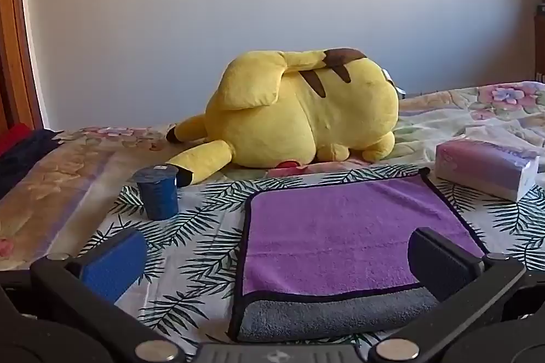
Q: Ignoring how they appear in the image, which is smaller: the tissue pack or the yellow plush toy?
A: tissue pack
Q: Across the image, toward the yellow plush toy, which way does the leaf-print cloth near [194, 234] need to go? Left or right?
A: right
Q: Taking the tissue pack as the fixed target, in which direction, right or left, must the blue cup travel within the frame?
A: right
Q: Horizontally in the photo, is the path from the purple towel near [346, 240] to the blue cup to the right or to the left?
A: left
